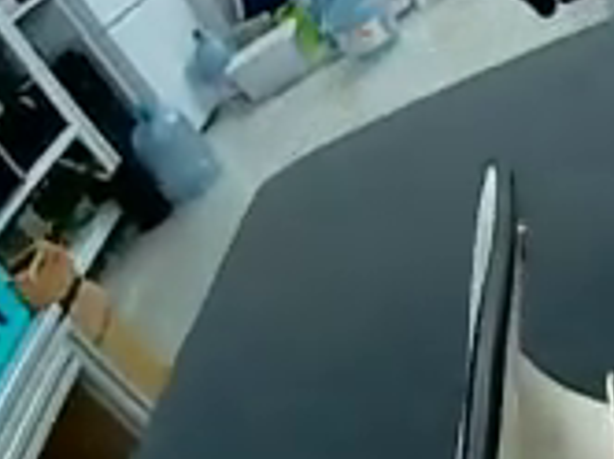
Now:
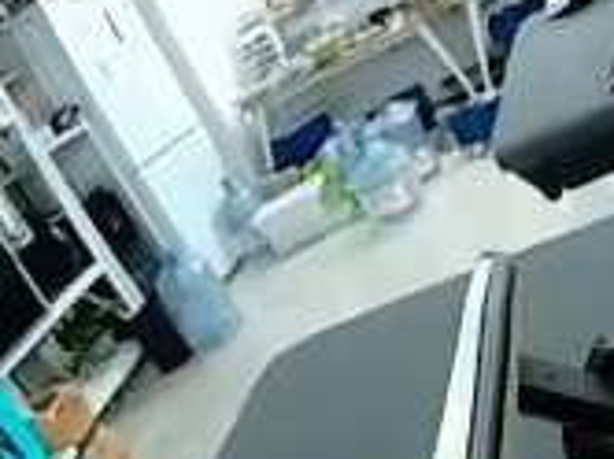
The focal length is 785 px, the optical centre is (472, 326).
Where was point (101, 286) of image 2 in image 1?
[76, 150]
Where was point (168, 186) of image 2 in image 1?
[138, 43]
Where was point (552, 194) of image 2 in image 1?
[545, 8]
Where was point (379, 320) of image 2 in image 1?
[360, 144]
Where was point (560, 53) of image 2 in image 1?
out of view
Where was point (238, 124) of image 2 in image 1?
out of view
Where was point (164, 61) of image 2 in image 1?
out of view
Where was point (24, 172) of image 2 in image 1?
out of view
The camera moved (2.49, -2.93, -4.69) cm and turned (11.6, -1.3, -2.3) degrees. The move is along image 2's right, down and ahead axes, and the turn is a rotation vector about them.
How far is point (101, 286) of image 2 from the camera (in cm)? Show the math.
Match in image 1: (76, 150)
Lens distortion: too large to triangulate
Estimated depth ≈ 370.2 cm
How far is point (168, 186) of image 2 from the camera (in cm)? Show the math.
Match in image 1: (138, 43)
Lens distortion: too large to triangulate
Estimated depth ≈ 411.5 cm
